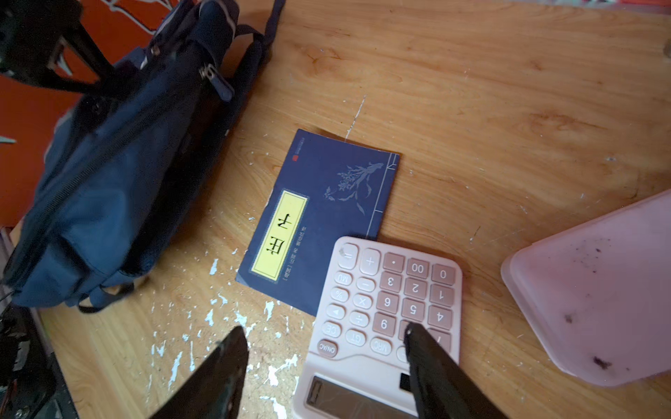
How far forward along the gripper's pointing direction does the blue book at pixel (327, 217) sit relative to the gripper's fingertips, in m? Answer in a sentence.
Depth-wise, along the approach, the blue book at pixel (327, 217) lies in front of the fingers by 0.170 m.
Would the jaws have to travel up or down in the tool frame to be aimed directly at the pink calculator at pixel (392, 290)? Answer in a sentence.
For pointing at the pink calculator at pixel (392, 290), the required vertical shift in the end effector's frame is down.
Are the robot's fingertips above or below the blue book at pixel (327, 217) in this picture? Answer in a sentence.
In the picture, the robot's fingertips are below the blue book at pixel (327, 217).
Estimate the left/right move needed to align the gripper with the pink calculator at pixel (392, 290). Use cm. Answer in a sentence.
The left/right gap between the gripper fingers and the pink calculator at pixel (392, 290) measures 6.1 cm right.
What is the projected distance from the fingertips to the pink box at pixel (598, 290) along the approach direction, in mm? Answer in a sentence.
In the pointing direction, the distance still to close between the jaws and the pink box at pixel (598, 290) is 58 mm.
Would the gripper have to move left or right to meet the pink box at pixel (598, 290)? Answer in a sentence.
To center on the pink box at pixel (598, 290), the arm must translate right.
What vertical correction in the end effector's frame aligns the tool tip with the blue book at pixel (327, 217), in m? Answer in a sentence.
In the end effector's frame, the vertical correction needed to align with the blue book at pixel (327, 217) is 0.048 m down.
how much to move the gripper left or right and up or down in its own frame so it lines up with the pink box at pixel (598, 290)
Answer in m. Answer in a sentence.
To center the pink box at pixel (598, 290) on the tool axis, the gripper moves 0.194 m right and 0.040 m down.
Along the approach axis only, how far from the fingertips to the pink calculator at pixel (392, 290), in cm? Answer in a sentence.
To be level with the pink calculator at pixel (392, 290), the gripper must still advance 9.5 cm.
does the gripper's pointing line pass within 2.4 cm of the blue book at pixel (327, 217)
No.
